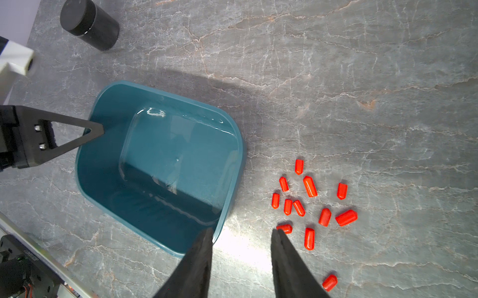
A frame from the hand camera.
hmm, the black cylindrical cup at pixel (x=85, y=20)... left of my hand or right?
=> To bring the tool in line with the black cylindrical cup at pixel (x=85, y=20), nudge it left.
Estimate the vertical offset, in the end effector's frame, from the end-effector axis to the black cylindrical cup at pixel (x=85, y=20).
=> The TCP, moving up or down in gripper coordinates to center on the black cylindrical cup at pixel (x=85, y=20), needs to go 0.139 m up.
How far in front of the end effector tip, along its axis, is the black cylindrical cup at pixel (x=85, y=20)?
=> The forward distance from the fingertips along the tool axis to the black cylindrical cup at pixel (x=85, y=20) is 0.278 m.
